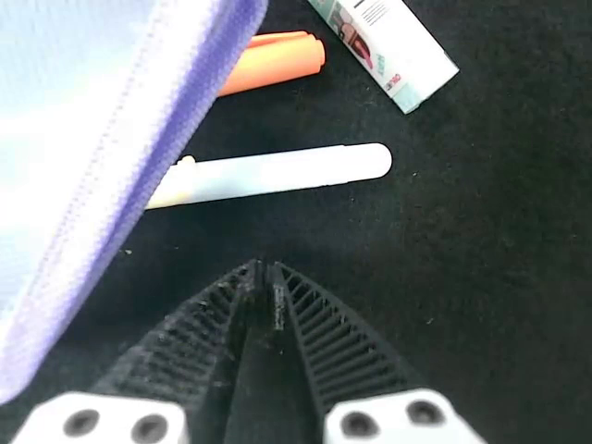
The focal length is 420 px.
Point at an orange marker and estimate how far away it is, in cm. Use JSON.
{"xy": [267, 65], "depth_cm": 14.2}
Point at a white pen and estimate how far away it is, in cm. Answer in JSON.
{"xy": [278, 174], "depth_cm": 14.1}
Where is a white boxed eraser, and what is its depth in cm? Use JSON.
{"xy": [385, 42], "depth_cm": 14.3}
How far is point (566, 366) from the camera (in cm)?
16.2
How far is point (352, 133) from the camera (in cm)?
15.7
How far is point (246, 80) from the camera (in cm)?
14.3
